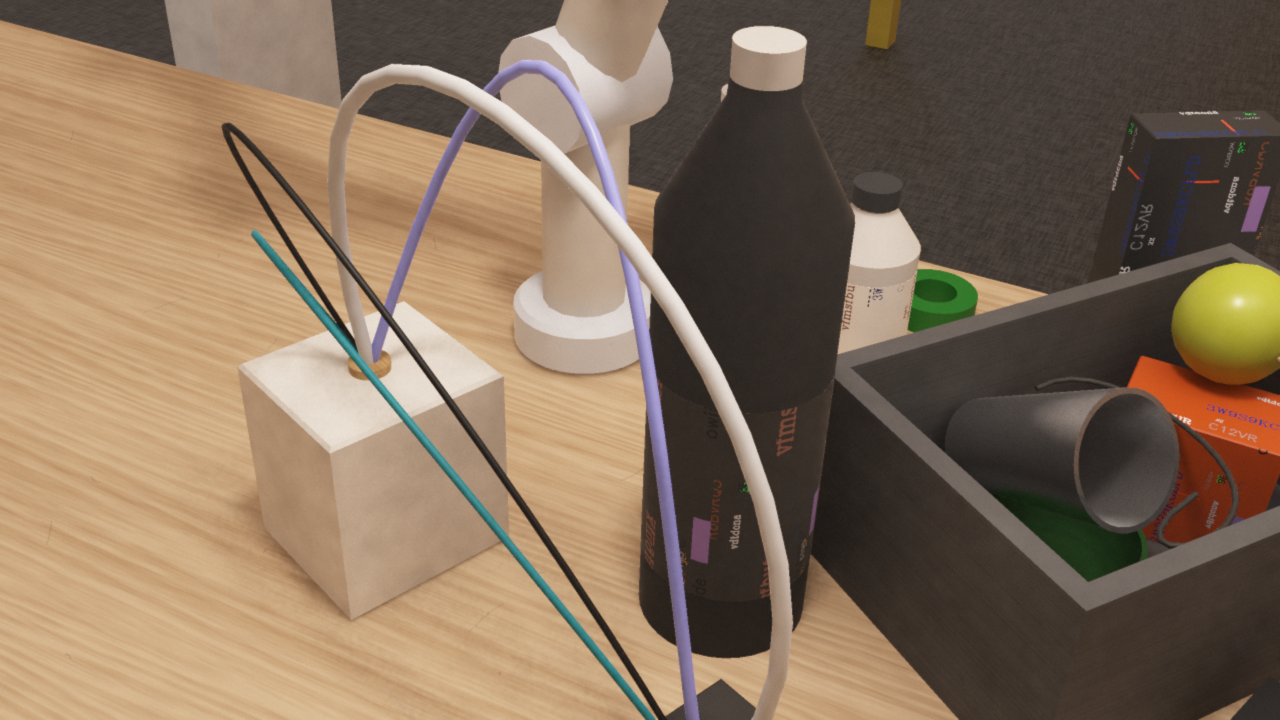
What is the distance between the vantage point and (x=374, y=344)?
0.677m

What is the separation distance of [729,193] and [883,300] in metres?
0.309

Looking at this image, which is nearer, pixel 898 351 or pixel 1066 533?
pixel 898 351

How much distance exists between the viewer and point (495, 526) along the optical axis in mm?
537

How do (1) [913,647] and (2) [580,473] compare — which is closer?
(1) [913,647]

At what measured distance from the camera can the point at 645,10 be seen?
0.747m

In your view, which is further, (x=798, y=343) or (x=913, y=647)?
(x=913, y=647)

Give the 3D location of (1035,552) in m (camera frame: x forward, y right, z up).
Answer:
(0.577, 0.170, -0.083)

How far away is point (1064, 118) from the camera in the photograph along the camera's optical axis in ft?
9.824

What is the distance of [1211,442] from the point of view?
71.4cm

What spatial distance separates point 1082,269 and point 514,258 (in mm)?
1691

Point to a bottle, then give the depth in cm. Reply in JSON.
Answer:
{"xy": [768, 336], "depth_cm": 57.3}

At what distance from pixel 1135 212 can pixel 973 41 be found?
2.689 meters

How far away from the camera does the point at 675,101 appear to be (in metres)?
3.008

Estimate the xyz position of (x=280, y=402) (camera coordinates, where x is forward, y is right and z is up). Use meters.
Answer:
(0.662, -0.177, -0.021)

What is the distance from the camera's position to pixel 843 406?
26.79 inches

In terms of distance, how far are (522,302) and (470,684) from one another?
0.995ft

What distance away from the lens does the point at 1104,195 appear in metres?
2.687
